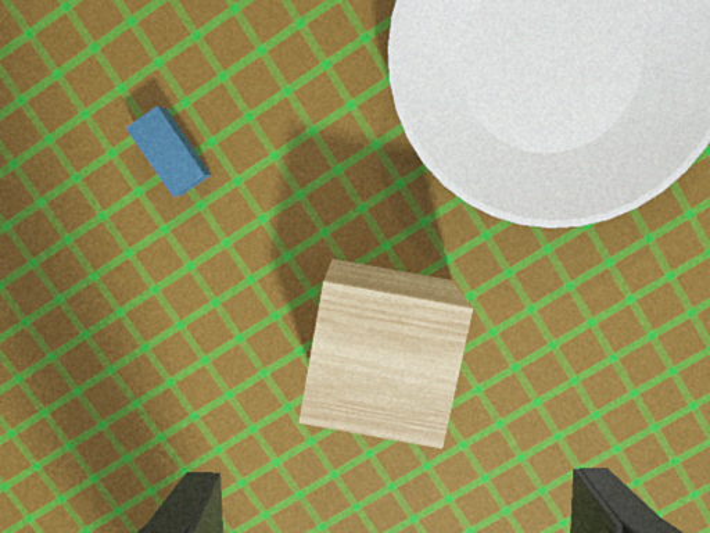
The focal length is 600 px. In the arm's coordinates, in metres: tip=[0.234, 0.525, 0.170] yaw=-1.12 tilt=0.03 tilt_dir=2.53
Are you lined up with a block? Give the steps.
Block: at (386, 354)
Where the gripper would land: (383, 358)
Offset right in the image ≈ 0.001 m
Offset up in the image ≈ 0.000 m
Image right, in the arm's axes = (cos(yaw), sin(yaw)) = (cos(-1.12), sin(-1.12)) = (0.436, -0.900)
Image up, in the arm's axes = (-sin(yaw), cos(yaw)) = (0.900, 0.436)
Move = offset right × image right + offset up × image up = 0.001 × (0.436, -0.900) + 0.000 × (0.900, 0.436) = (0.000, -0.001) m
New position = tip + move = (0.234, 0.525) + (0.000, -0.001) = (0.234, 0.524) m
Distance to move = √(0.000² + (-0.001)²) = 0.001 m
Lined up (within 0.02 m)? 0.001 < 0.02, so yes
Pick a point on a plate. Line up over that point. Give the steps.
Plate: at (553, 100)
Where the gripper would land: (383, 358)
Offset right in the image ≈ 0.077 m
Offset up in the image ≈ 0.099 m
Image right, in the arm's axes = (cos(yaw), sin(yaw)) = (cos(-1.12), sin(-1.12)) = (0.436, -0.900)
Image up, in the arm's axes = (-sin(yaw), cos(yaw)) = (0.900, 0.436)
Move = offset right × image right + offset up × image up = 0.077 × (0.436, -0.900) + 0.099 × (0.900, 0.436) = (0.123, -0.026) m
New position = tip + move = (0.234, 0.525) + (0.123, -0.026) = (0.357, 0.499) m
Distance to move = √(0.123² + (-0.026)²) = 0.126 m
Lined up before moving (within 0.02 m)? 0.126 ≥ 0.02, so no
